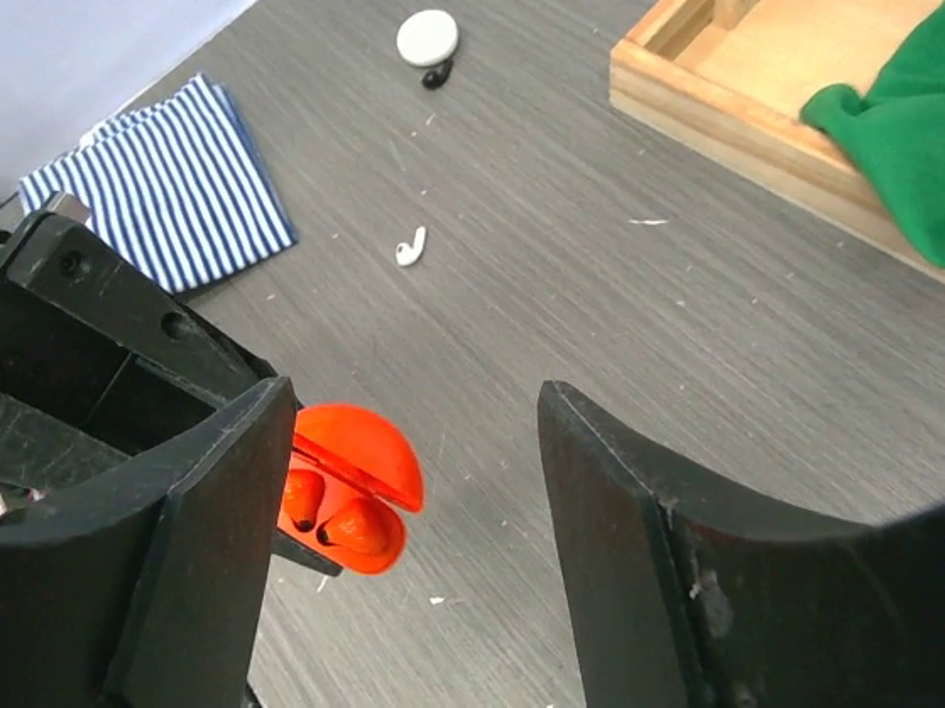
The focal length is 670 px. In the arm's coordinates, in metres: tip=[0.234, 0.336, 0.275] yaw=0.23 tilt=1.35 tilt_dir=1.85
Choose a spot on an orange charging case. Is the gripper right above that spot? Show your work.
Orange charging case: pixel (367, 465)
Where the gripper would land: (529, 546)
Gap right in the picture ≈ -0.021 m
Gap up in the picture ≈ -0.007 m (measured in the arm's xy plane; from this camera angle, the point appears above the landing spot)
Picture right, in the arm's axes = (cos(yaw), sin(yaw)) = (cos(0.23), sin(0.23)) = (0.974, 0.228)
Picture up, in the arm's axes = (-sin(yaw), cos(yaw)) = (-0.228, 0.974)
Move = gap right × picture right + gap up × picture up = -0.021 × (0.974, 0.228) + (-0.007) × (-0.228, 0.974) = (-0.019, -0.012) m
New position = tip + move = (0.234, 0.336) + (-0.019, -0.012) = (0.215, 0.324) m
Length of the move = √((-0.019)² + (-0.012)²) = 0.022 m
Lined up (within 0.02 m)? 0.022 ≥ 0.02, so no
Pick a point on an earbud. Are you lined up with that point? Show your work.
Earbud: pixel (303, 492)
Where the gripper would land: (529, 546)
Gap right in the picture ≈ -0.042 m
Gap up in the picture ≈ -0.013 m (measured in the arm's xy plane; from this camera angle, the point appears above the landing spot)
Picture right, in the arm's axes = (cos(yaw), sin(yaw)) = (cos(0.23), sin(0.23)) = (0.974, 0.228)
Picture up, in the arm's axes = (-sin(yaw), cos(yaw)) = (-0.228, 0.974)
Move = gap right × picture right + gap up × picture up = -0.042 × (0.974, 0.228) + (-0.013) × (-0.228, 0.974) = (-0.038, -0.022) m
New position = tip + move = (0.234, 0.336) + (-0.038, -0.022) = (0.196, 0.314) m
Length of the move = √((-0.038)² + (-0.022)²) = 0.044 m
Lined up (within 0.02 m)? 0.044 ≥ 0.02, so no
